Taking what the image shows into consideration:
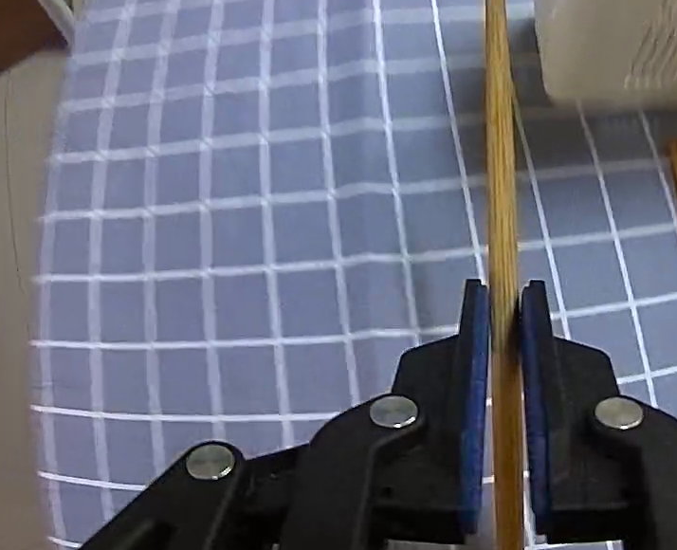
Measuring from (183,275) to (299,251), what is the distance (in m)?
0.048

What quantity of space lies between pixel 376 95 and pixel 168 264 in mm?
109

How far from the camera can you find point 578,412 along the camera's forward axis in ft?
0.268

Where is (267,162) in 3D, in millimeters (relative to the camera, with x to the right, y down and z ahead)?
(-29, -44, 231)

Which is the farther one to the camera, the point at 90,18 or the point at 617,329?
the point at 90,18

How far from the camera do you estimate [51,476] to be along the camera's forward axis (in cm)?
21.3

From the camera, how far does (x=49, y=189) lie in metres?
0.247

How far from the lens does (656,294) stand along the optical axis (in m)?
0.191

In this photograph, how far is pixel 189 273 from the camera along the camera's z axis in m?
0.225

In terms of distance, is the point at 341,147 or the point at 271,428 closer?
the point at 271,428

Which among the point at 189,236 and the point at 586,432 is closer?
the point at 586,432

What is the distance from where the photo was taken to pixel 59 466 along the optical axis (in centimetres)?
21.4

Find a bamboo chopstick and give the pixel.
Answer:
(503, 124)

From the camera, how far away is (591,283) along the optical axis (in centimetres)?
19.7

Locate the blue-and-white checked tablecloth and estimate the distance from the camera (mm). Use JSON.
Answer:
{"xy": [280, 106], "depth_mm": 237}

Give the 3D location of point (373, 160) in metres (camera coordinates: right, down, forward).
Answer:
(0.013, -0.044, 0.224)

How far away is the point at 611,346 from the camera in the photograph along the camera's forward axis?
0.190 m

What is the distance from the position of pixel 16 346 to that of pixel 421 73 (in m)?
1.084

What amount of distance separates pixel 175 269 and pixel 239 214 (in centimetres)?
3.4
